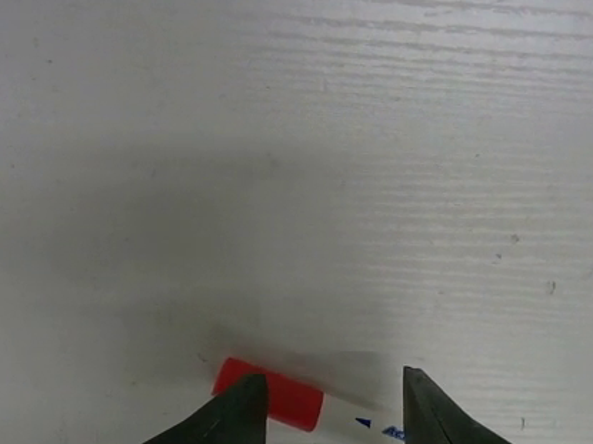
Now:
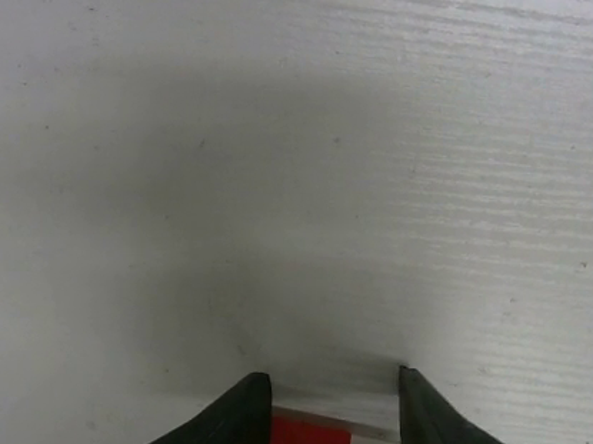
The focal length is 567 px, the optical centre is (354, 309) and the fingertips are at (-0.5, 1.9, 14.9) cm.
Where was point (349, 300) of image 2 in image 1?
[297, 304]
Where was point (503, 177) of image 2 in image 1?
[421, 185]
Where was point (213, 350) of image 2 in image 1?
[176, 360]
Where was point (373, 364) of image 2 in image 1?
[324, 360]
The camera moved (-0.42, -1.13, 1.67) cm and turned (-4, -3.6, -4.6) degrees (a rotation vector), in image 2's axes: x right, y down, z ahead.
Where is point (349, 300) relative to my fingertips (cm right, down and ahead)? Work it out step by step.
In image 1: (297, 304)
Lens distortion: small
Corrected for the turn = (297, 304) rotated by (4, 3.6, 4.6) degrees = (335, 261)
Disparity in y = 261 - 300 = -39 px
Pixels from centre = 261 - 309 = -48 px
Depth = (focal length × move down - pixels from centre × move ahead) / disparity = (567 × (-1.13) - (-48) × 1.67) / (-39) = (-640.71 - (-80.16)) / (-39) = -560.55 / (-39) = 14.4 cm
Right of the camera = (x - centre x) × depth / focal length = (349 - 354) × 14.4 / 567 = -0.1 cm
Down from the camera = (y - centre y) × depth / focal length = (300 - 309) × 14.4 / 567 = -0.2 cm
From the fingertips = (right, down, depth) - fingertips = (-0.1, -0.2, 14.4) - (-0.5, 1.9, 14.9) = (0.4, -2.1, -0.5) cm
Would closing now pinch that exact spot? maybe
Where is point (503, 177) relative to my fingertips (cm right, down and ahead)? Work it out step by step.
In image 1: (421, 185)
Lens distortion: small
Corrected for the turn = (421, 185) rotated by (4, 3.6, 4.6) degrees = (471, 149)
Disparity in x = 471 - 503 = -32 px
Pixels from centre = 471 - 354 = 117 px
Depth = (focal length × move right - pixels from centre × move ahead) / disparity = (567 × (-0.42) - 117 × 1.67) / (-32) = (-238.14 - 195.39) / (-32) = -433.53 / (-32) = 13.5 cm
Right of the camera = (x - centre x) × depth / focal length = (503 - 354) × 13.5 / 567 = 3.5 cm
Down from the camera = (y - centre y) × depth / focal length = (177 - 309) × 13.5 / 567 = -3.1 cm
From the fingertips = (right, down, depth) - fingertips = (3.5, -3.1, 13.5) - (-0.5, 1.9, 14.9) = (4.0, -5.0, -1.4) cm
Would closing now pinch that exact spot? no
